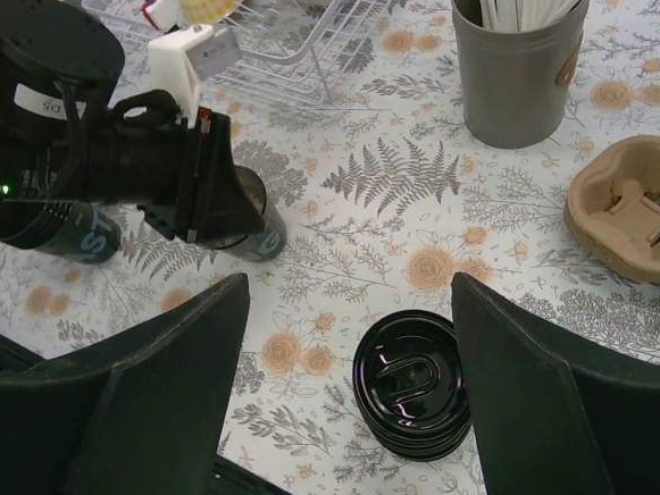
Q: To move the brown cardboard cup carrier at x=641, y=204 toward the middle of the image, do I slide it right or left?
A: left
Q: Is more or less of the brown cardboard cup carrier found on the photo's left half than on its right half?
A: less
